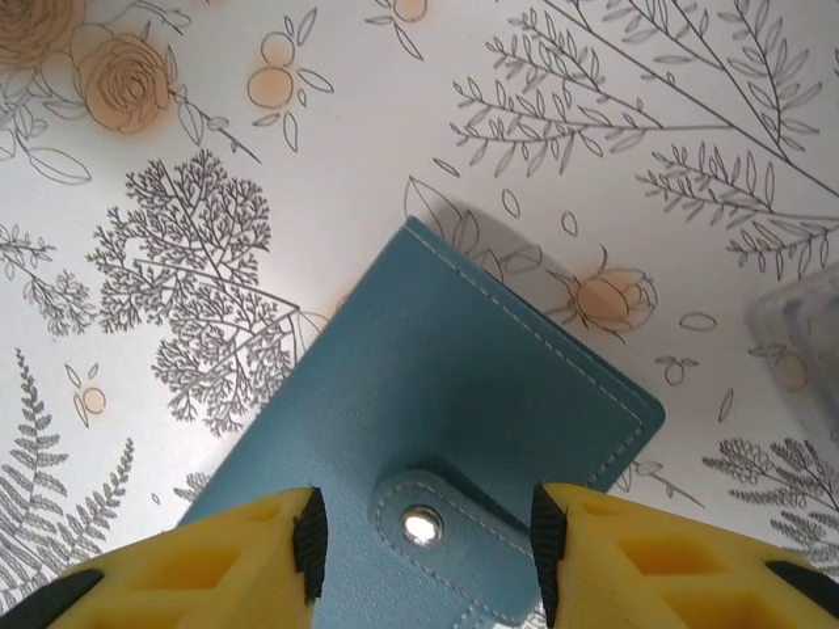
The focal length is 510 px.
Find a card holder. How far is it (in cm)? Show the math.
Position in the image: (441, 399)
Opposite edges: (295, 370), (527, 544)
Size in pixels = √((527 - 295)² + (544 - 370)²) = 290 px
True size ≈ 6.7 cm
Distance = focal length · true size / size in pixels = 510 · 6.7 / 290 = 11.8 cm
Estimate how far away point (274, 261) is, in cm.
13.9
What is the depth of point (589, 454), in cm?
11.3
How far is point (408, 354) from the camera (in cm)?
11.7
